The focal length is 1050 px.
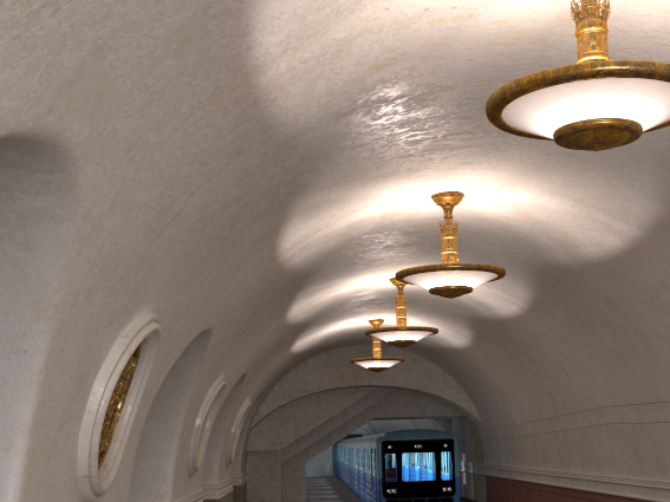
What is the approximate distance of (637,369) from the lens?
1194 cm

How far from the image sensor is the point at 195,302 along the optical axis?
8.16m

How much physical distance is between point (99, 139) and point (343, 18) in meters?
1.42

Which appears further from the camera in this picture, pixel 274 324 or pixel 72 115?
pixel 274 324

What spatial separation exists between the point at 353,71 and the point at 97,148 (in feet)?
6.50

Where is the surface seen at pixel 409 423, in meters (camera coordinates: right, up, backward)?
(2.76, -6.40, -38.56)

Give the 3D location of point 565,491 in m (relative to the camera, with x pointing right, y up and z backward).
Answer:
(3.74, -3.92, -16.69)

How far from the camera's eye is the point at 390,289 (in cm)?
1542

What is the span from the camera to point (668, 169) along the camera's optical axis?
760 cm

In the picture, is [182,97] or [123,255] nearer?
[182,97]

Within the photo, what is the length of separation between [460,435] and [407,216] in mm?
18672

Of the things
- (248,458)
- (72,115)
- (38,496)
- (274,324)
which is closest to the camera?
(72,115)

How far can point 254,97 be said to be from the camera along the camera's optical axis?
5.26 m

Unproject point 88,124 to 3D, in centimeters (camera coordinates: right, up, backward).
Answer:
(-90, 46, -392)

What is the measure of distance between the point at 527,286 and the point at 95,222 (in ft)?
29.2

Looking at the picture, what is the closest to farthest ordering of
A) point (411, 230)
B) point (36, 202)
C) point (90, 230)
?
1. point (36, 202)
2. point (90, 230)
3. point (411, 230)

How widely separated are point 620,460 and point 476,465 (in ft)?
38.9

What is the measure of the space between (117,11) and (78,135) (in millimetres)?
612

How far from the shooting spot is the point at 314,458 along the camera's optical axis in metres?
60.5

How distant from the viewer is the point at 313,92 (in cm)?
577

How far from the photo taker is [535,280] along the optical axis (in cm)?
1242

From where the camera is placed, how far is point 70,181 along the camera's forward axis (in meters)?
4.20

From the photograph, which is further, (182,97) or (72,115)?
(182,97)
